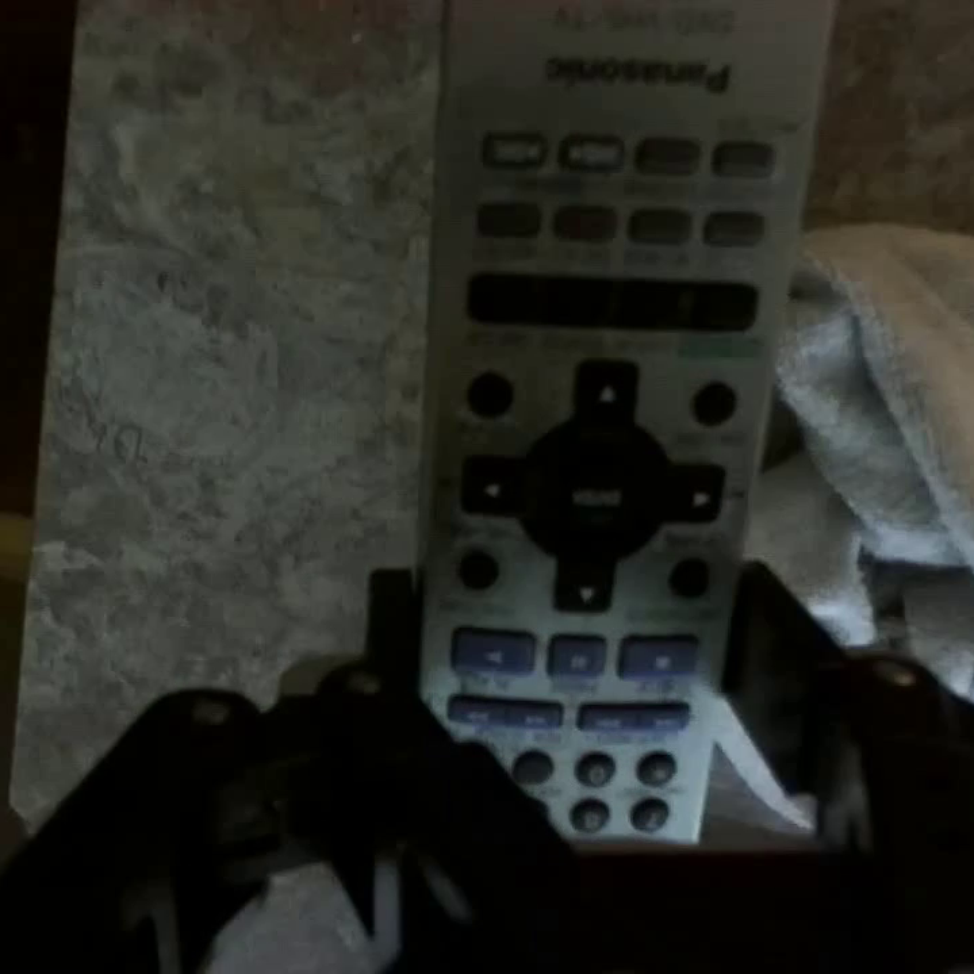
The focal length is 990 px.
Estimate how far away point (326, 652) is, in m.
0.325
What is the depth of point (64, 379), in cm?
27.9
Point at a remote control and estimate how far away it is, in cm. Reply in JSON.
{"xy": [629, 106], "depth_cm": 12.4}
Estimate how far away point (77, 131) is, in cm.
25.1
